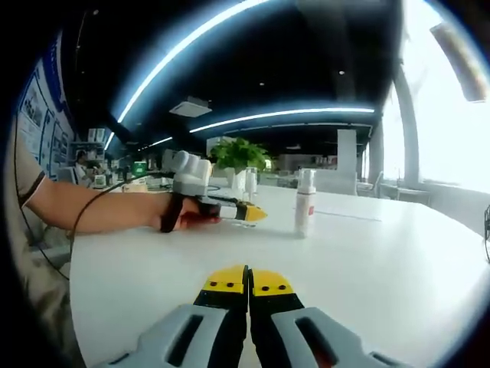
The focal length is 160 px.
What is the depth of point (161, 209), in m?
0.258
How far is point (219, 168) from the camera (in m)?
0.956
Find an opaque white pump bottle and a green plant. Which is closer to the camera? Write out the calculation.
Opaque white pump bottle: pixel (307, 189), depth ≈ 26.8 cm
Green plant: pixel (239, 153), depth ≈ 90.5 cm
Depths: 26.8 < 90.5
Closer: opaque white pump bottle
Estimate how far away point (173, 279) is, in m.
0.138
